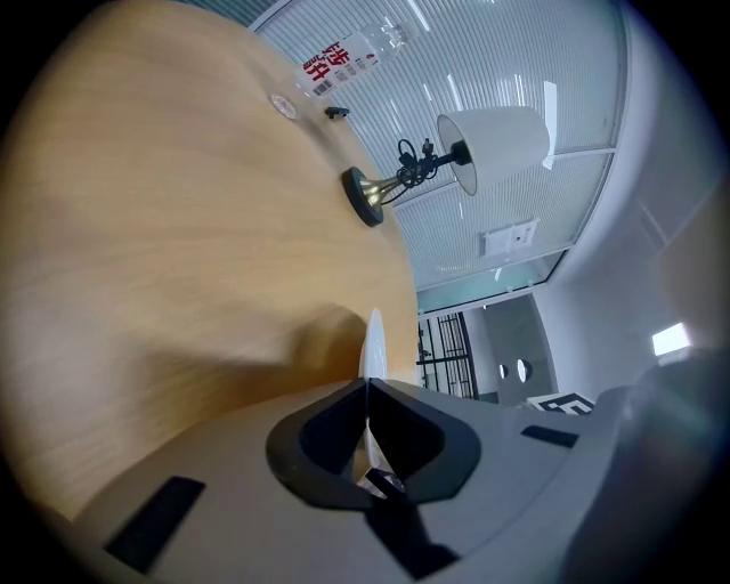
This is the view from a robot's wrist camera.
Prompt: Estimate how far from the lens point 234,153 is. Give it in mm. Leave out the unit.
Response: 106

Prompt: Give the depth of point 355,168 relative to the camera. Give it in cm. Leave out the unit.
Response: 30.7

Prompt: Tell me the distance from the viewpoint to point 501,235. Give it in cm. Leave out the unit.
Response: 111.4

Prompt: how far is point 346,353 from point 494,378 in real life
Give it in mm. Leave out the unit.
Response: 3913

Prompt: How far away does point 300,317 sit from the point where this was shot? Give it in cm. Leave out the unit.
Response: 14.1

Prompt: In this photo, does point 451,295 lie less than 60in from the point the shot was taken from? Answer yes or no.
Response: no

